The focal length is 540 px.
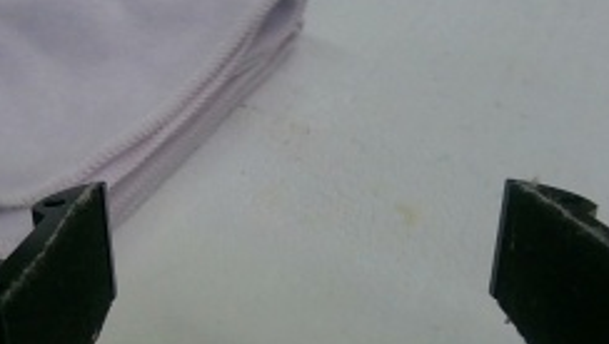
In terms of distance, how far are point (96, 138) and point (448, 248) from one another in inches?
5.32

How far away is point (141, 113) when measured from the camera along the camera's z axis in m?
0.211

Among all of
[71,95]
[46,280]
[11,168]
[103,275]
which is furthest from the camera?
[71,95]

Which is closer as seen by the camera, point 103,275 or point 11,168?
point 103,275

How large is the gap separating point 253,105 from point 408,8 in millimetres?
112

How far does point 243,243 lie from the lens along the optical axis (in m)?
0.193

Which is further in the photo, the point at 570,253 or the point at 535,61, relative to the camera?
the point at 535,61

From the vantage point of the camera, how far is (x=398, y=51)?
275 millimetres

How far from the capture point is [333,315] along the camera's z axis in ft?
0.560

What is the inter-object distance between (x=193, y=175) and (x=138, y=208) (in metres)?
0.026

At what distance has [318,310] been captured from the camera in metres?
0.172

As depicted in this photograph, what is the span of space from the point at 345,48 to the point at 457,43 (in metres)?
0.054

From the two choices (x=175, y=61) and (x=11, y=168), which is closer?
(x=11, y=168)

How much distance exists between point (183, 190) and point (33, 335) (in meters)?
0.146

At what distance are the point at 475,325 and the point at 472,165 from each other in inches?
2.75

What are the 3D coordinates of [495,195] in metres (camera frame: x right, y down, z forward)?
(0.068, 0.009, 0.204)

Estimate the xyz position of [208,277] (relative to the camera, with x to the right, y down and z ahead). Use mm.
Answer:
(-33, 36, 182)

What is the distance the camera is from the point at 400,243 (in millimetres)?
190

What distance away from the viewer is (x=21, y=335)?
0.065 metres

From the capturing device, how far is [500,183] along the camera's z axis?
20.9 cm

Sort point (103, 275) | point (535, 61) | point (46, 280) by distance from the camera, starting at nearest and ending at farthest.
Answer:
point (46, 280) → point (103, 275) → point (535, 61)

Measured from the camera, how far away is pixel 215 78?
22.7 centimetres

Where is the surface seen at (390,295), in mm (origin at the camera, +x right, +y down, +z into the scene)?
(27, 40, 176)
